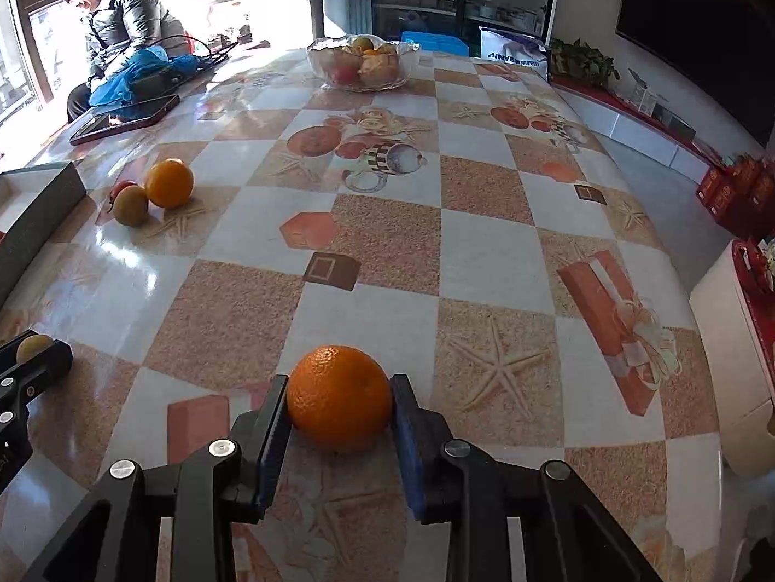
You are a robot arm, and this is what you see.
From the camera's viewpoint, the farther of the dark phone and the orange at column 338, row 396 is the dark phone.
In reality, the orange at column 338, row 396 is 0.034 meters wide.
